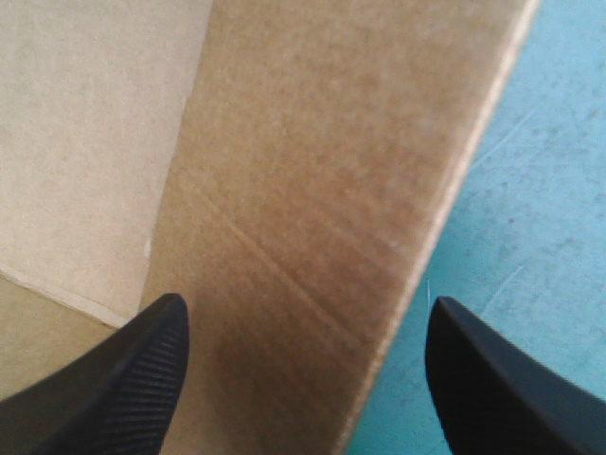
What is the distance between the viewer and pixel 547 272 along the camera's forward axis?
0.185 meters

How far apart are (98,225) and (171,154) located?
51 mm

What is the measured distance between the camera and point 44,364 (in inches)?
8.25

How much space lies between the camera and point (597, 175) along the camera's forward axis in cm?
17.7

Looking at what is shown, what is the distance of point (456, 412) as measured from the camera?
0.102m

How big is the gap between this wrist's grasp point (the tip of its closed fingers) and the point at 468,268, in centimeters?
9.6

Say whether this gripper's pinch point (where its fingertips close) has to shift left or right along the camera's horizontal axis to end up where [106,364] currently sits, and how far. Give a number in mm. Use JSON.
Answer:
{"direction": "left", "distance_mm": 36}

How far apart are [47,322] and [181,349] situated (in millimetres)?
138

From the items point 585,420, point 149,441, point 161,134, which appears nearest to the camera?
point 585,420

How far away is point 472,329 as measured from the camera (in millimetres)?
100

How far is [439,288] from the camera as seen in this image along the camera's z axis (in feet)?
0.640

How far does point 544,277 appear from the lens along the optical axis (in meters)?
0.186

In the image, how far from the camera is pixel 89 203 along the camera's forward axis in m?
0.221

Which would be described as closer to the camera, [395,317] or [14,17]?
[395,317]

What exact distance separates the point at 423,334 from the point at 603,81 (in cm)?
11.9

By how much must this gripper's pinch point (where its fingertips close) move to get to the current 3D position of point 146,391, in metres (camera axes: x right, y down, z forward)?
(-0.033, 0.005, -0.027)

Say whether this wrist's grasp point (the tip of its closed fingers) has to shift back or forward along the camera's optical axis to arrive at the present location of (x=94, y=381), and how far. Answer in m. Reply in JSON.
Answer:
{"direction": "back", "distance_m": 0.044}

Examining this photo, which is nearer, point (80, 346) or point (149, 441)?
point (149, 441)

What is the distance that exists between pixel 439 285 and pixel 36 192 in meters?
0.191

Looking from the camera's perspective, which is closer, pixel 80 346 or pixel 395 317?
pixel 395 317

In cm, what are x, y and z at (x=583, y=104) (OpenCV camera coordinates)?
(10.5, -3.7, 17.5)

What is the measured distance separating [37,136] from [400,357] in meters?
0.195

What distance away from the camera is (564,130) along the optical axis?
0.178 metres

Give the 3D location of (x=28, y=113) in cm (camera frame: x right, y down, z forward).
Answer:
(-12.8, -4.3, 22.2)

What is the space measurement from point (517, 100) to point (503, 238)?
5.4cm

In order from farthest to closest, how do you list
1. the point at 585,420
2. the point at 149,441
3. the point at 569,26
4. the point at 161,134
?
the point at 161,134, the point at 569,26, the point at 149,441, the point at 585,420

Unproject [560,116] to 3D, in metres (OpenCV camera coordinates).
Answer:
(0.097, -0.034, 0.178)
